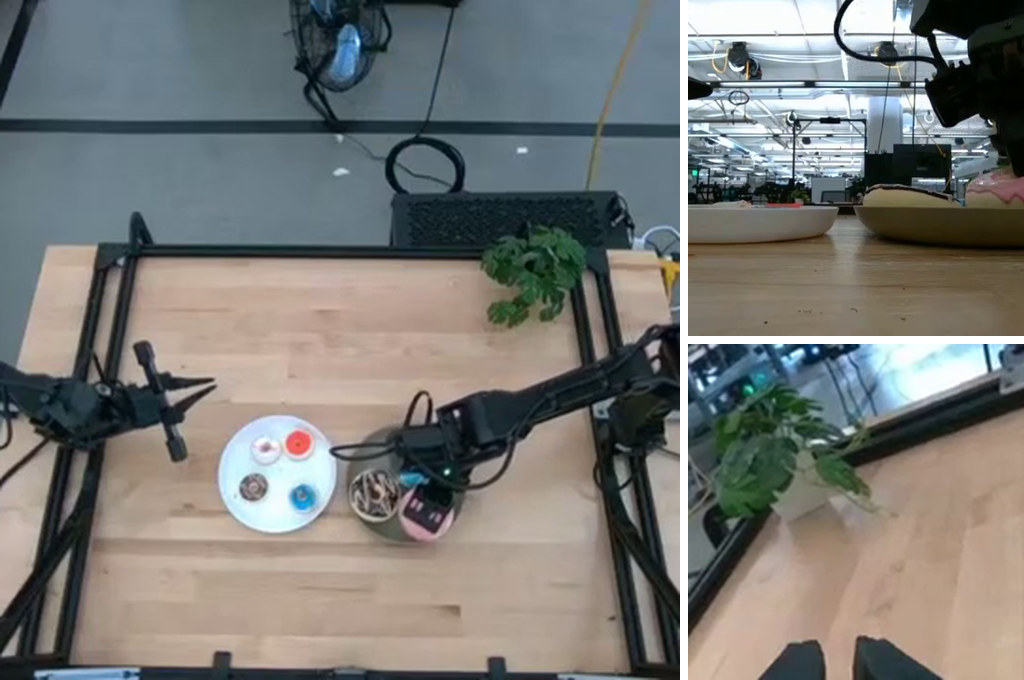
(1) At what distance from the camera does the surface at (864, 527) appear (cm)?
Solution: 62.6 cm
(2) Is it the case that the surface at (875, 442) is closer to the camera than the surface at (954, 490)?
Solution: no
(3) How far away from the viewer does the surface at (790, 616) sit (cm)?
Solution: 53.2 cm
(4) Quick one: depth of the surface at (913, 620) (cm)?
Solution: 44.9 cm
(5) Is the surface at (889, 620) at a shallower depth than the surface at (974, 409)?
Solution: yes
